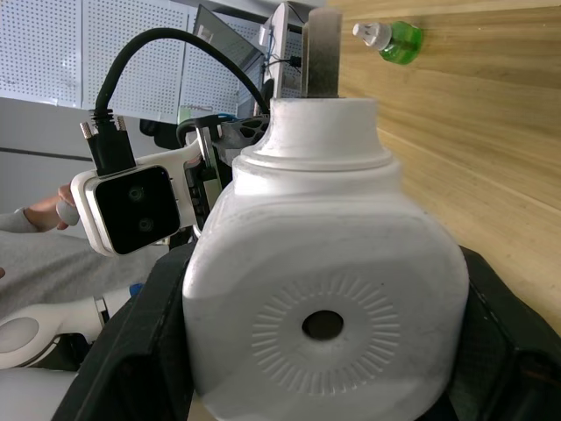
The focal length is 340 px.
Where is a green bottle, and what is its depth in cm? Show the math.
Position in the image: (398, 41)
Opposite edges: (354, 27), (419, 49)
Size in the image = sqrt((419 - 354)^2 + (49 - 27)^2) = 69 px
Actual size ≈ 7.9 cm
Depth = focal length * actual size / size in the image = 340 * 7.9 / 69 = 38.9 cm
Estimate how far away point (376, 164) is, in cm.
6.8
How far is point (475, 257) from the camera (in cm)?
8.0
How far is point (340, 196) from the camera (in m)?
0.065
